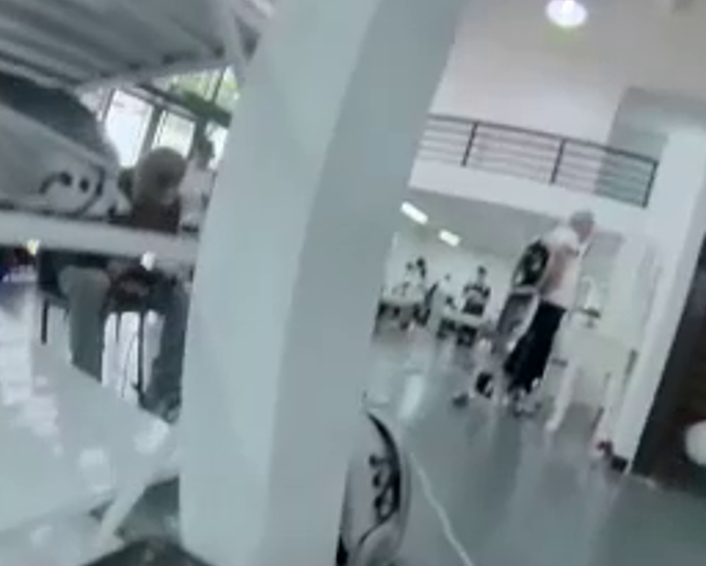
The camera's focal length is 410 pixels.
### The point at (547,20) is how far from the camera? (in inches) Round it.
Around 209 in

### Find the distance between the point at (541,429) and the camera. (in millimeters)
Around 2381 mm

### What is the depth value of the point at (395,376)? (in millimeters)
Around 3099 mm

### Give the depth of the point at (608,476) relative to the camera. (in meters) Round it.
Around 1.72 m

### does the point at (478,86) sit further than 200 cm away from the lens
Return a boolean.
True

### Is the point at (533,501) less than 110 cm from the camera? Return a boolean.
False

